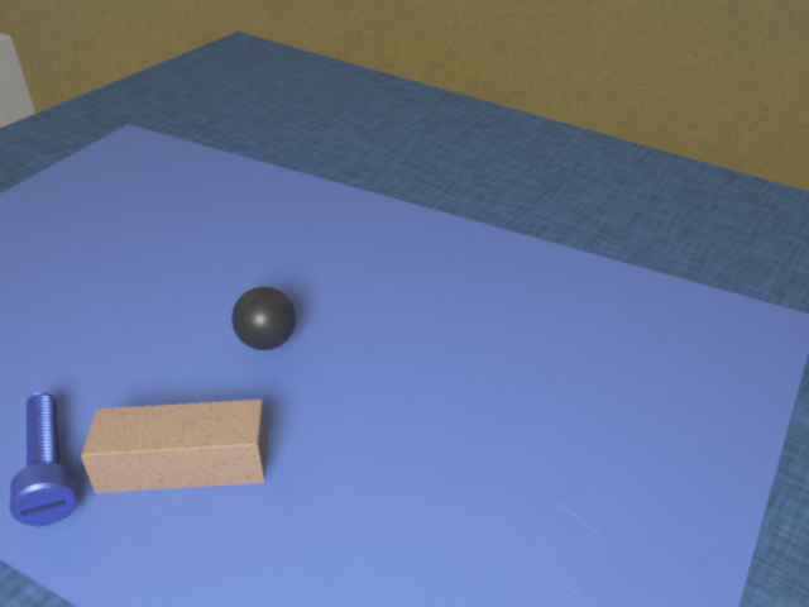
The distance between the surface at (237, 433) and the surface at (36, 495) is 99mm.
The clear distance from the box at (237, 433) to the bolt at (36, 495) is 7mm.
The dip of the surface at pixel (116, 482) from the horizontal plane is 90°.
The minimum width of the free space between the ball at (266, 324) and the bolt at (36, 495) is 108mm.
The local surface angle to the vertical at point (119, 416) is 90°.
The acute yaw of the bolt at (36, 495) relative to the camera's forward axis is 19°.
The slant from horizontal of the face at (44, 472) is 18°.
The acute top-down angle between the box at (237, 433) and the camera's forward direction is 87°.
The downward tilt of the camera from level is 38°.
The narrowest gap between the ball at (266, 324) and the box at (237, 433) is 62mm.
